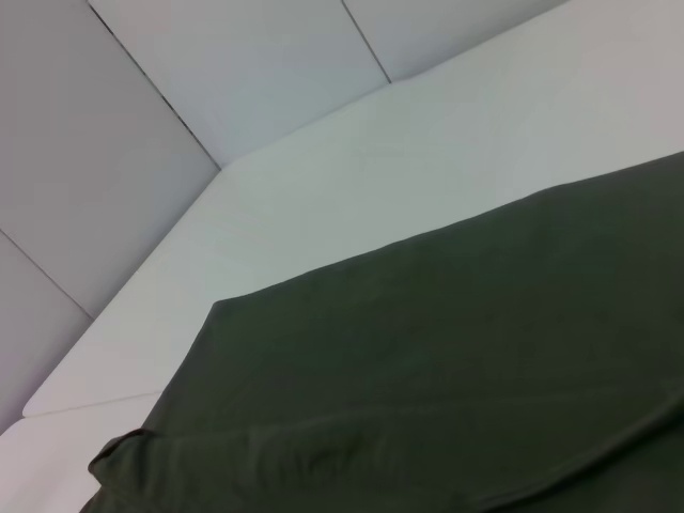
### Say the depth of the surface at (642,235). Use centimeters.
40.1 centimeters

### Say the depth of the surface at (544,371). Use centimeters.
36.1 centimeters

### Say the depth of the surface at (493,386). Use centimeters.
37.5 centimeters

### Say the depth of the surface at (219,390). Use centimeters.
56.6 centimeters

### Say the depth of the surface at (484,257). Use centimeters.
48.3 centimeters

